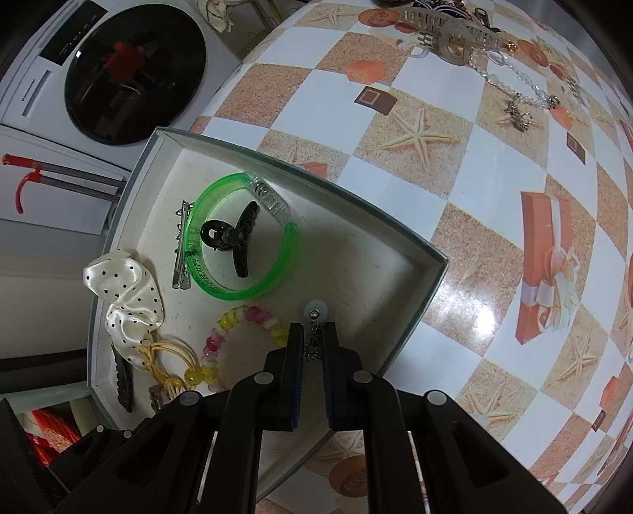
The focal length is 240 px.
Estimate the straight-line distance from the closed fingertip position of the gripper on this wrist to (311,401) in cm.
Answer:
4.2

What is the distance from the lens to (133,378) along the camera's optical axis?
0.18 meters

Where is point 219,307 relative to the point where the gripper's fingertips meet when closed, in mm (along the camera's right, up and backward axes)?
(-59, 12, -18)

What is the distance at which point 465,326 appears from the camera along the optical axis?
0.367 feet

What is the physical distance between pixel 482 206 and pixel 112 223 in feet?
0.85

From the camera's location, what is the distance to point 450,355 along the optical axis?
11.3cm

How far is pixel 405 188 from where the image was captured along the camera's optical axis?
124mm

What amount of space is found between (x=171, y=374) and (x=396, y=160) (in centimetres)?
22.0

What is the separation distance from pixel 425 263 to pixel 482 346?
0.203ft

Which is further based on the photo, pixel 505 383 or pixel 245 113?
pixel 245 113

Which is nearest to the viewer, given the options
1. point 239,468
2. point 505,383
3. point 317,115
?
point 239,468

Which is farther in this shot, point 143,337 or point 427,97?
point 143,337

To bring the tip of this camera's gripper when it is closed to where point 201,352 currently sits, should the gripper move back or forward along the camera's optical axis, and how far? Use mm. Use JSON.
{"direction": "forward", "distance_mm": 21}

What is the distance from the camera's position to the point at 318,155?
13.8 centimetres

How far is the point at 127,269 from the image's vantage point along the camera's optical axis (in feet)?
0.46

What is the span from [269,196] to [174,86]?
2.673ft

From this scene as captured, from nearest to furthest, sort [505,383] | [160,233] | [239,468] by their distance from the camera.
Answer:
1. [239,468]
2. [505,383]
3. [160,233]

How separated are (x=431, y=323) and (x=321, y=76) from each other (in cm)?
18.5

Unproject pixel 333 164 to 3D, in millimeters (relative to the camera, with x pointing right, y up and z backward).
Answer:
(14, 63, -136)

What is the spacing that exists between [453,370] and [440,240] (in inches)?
2.90

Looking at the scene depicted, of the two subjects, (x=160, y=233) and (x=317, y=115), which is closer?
(x=317, y=115)

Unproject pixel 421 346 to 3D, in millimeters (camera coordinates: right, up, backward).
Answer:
(61, -42, -119)

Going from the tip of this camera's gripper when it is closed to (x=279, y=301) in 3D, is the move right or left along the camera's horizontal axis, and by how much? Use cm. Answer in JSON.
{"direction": "left", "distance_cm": 1.9}

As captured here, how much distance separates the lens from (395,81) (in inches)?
4.96

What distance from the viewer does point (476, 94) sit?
10.9 centimetres

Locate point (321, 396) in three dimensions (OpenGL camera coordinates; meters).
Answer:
(0.007, -0.074, -0.128)

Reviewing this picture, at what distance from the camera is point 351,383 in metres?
0.07
